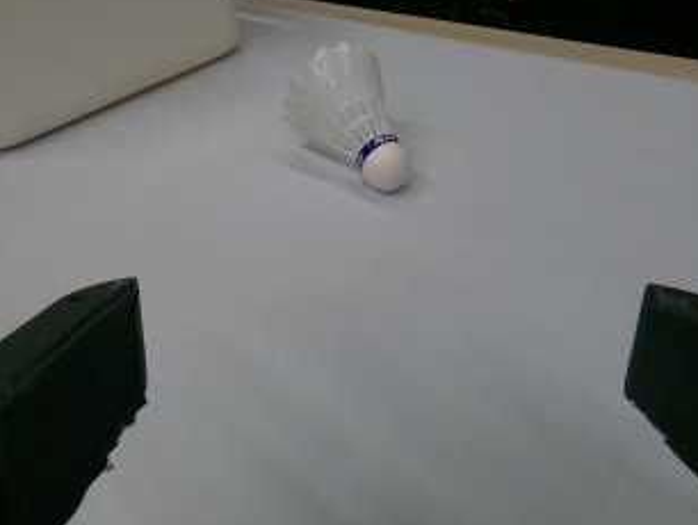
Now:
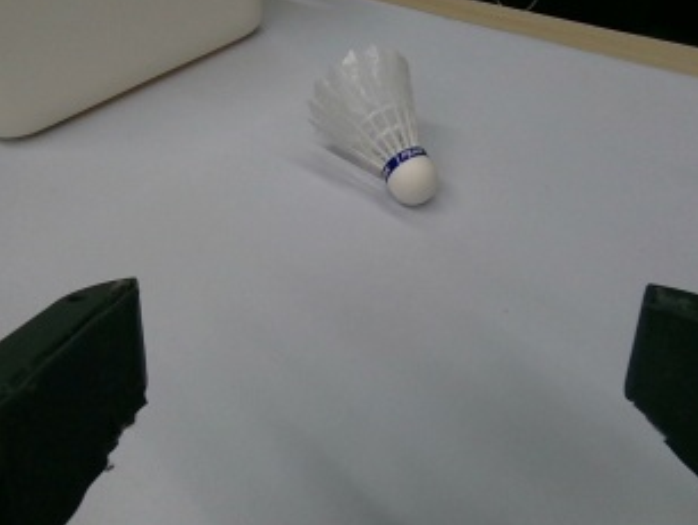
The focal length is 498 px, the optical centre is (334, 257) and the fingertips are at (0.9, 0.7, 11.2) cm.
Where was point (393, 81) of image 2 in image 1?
[363, 74]
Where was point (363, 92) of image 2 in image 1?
[335, 85]
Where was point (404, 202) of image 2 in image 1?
[379, 188]
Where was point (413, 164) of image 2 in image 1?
[386, 150]
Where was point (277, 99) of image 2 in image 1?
[254, 106]
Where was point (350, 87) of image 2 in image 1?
[322, 81]
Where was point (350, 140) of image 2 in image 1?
[324, 134]
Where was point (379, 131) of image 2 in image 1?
[352, 121]
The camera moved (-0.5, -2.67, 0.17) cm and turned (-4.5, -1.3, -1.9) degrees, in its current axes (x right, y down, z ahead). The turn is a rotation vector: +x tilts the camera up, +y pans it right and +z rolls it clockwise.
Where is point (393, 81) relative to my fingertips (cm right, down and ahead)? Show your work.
In image 1: (363, 74)
Lens distortion: small
Corrected for the turn = (363, 74) rotated by (4.5, 1.3, 1.9) degrees = (382, 29)
Parallax in y = 29 − 81 = -52 px
Pixels from centre = 29 − 257 = -228 px
Depth = (focal length × move down − pixels from centre × move ahead) / parallax = (498 × (-2.67) − (-228) × 0.17) / (-52) = (-1329.66 − (-38.76)) / (-52) = -1290.9 / (-52) = 24.8 cm
Right of the camera = (x − centre x) × depth / focal length = (393 − 334) × 24.8 / 498 = 2.9 cm
Down from the camera = (y − centre y) × depth / focal length = (81 − 257) × 24.8 / 498 = -8.8 cm
From the fingertips = (right, down, depth) − fingertips = (2.9, -8.8, 24.8) − (0.9, 0.7, 11.2) = (2.0, -9.5, 13.6) cm
Between the fingers? no
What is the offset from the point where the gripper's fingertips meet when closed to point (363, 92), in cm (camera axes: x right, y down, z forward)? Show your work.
In image 1: (335, 85)
Lens distortion: small
Corrected for the turn = (335, 85) rotated by (4.5, 1.3, 1.9) degrees = (353, 40)
Parallax in y = 40 − 92 = -52 px
Pixels from centre = 40 − 257 = -217 px
Depth = (focal length × move down − pixels from centre × move ahead) / parallax = (498 × (-2.67) − (-217) × 0.17) / (-52) = (-1329.66 − (-36.89)) / (-52) = -1292.77 / (-52) = 24.9 cm
Right of the camera = (x − centre x) × depth / focal length = (363 − 334) × 24.9 / 498 = 1.4 cm
Down from the camera = (y − centre y) × depth / focal length = (92 − 257) × 24.9 / 498 = -8.2 cm
From the fingertips = (right, down, depth) − fingertips = (1.4, -8.2, 24.9) − (0.9, 0.7, 11.2) = (0.5, -8.9, 13.7) cm
Between the fingers? no
